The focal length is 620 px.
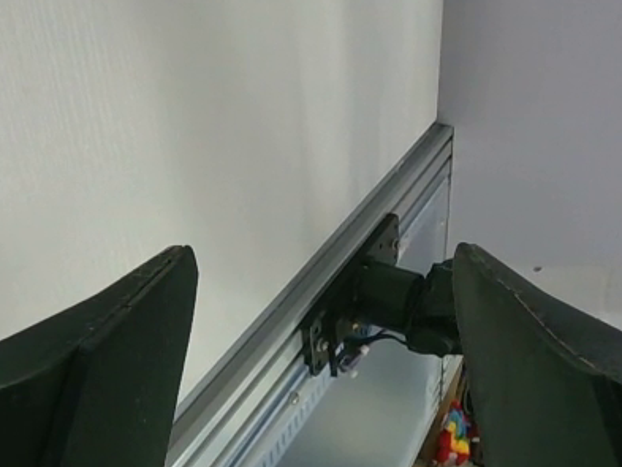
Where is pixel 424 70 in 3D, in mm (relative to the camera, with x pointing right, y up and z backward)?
(129, 185, -689)

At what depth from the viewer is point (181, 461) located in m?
0.432

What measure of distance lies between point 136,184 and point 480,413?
243 millimetres

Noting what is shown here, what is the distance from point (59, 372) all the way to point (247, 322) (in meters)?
0.397

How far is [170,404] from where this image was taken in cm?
13.0

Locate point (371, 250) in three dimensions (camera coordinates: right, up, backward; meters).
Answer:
(0.061, -0.017, -0.633)

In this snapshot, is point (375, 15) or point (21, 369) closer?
point (21, 369)

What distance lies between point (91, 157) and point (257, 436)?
0.315m

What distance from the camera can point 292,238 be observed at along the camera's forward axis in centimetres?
50.1

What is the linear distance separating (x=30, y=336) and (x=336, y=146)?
45.1 centimetres

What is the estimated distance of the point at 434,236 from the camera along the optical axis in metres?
0.875

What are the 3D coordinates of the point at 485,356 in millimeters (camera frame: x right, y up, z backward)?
(34, -24, -122)

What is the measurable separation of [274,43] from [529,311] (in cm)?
33.8

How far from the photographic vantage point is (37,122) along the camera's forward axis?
0.850 ft

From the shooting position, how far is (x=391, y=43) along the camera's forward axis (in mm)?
581

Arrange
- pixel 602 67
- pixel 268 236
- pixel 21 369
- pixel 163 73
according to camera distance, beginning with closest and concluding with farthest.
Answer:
pixel 21 369 < pixel 163 73 < pixel 268 236 < pixel 602 67

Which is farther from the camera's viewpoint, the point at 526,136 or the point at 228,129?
the point at 526,136

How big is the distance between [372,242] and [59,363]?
22.13 inches

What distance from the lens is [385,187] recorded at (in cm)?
67.6

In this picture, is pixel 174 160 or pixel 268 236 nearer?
pixel 174 160

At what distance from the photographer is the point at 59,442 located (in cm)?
7.9

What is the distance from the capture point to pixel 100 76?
0.282 m

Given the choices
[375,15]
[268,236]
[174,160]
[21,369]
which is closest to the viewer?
[21,369]
